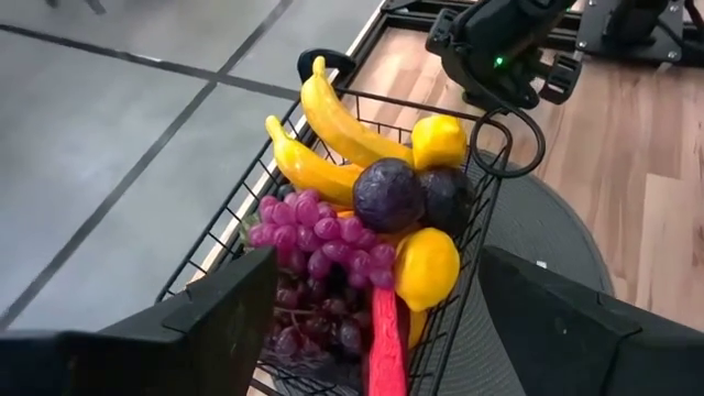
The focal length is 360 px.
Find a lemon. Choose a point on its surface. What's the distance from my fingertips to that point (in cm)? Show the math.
Where the fingertips would meet: at (387, 264), depth ≈ 11.0 cm
Lemon: at (426, 268), depth ≈ 26.8 cm
Forward = object depth - fingertip depth = 26.8 - 11.0 = 15.8 cm
Right of the fingertips ≈ 4.4 cm
Down from the fingertips ≈ 3.2 cm
Straight-line distance = √(forward² + right² + down²) = √(15.8² + 4.4² + 3.2²) = 16.7 cm
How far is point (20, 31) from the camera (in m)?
2.665
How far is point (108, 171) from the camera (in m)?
1.757
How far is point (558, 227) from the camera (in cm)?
38.9
